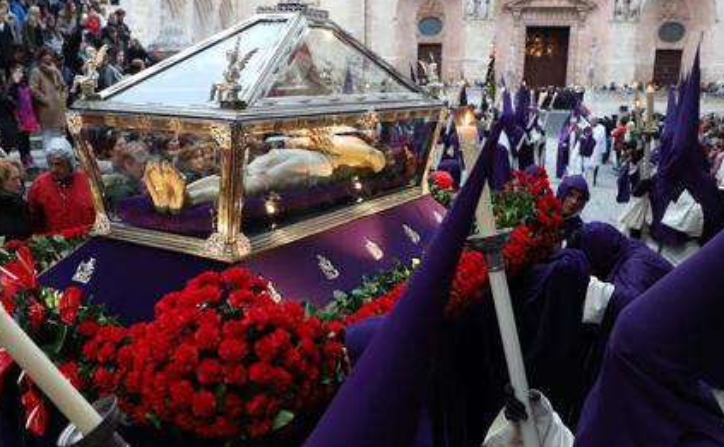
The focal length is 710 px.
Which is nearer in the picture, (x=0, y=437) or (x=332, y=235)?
(x=0, y=437)

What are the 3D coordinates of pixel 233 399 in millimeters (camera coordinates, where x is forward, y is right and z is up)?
(2041, -376, -516)

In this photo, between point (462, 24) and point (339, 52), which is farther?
point (462, 24)

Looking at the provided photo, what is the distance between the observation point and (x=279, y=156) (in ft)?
10.3

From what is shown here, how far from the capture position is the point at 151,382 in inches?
81.7

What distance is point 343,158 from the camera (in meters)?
3.61

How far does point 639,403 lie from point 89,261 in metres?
2.40

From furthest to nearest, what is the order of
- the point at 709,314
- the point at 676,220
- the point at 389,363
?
the point at 676,220 > the point at 709,314 > the point at 389,363

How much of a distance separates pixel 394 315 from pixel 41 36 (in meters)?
13.0

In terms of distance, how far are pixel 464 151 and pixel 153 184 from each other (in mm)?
1427

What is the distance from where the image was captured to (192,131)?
286cm

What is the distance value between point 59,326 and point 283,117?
1.24 m

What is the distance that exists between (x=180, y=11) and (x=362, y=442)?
37.5 meters

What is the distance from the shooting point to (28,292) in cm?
246

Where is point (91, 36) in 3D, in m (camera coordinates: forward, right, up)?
(14.89, -5.72, 3.94)

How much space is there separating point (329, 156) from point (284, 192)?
40cm

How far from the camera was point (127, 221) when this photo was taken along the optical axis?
3.22 meters

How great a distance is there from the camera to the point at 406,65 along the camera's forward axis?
122 feet

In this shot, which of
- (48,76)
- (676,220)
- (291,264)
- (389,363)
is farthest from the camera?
(48,76)

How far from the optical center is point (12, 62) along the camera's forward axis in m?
10.1

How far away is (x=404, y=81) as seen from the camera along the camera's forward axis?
437 centimetres

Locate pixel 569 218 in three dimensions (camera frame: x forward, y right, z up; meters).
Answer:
(4.79, 1.38, 0.03)

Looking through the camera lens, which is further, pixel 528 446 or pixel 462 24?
pixel 462 24
